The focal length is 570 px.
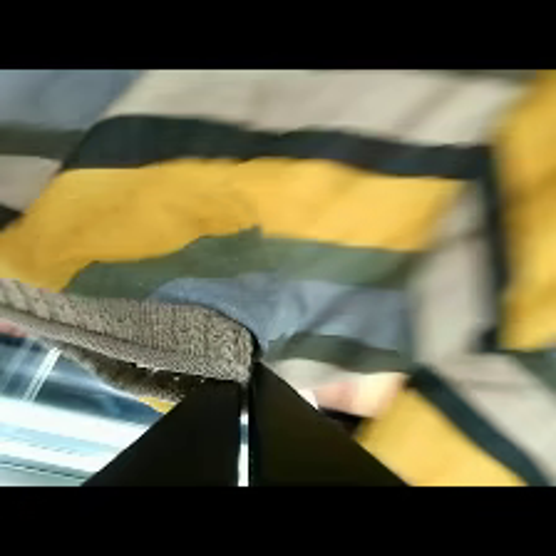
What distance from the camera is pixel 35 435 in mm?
260

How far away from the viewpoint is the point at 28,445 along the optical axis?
0.262 m

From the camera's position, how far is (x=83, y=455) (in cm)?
26.4
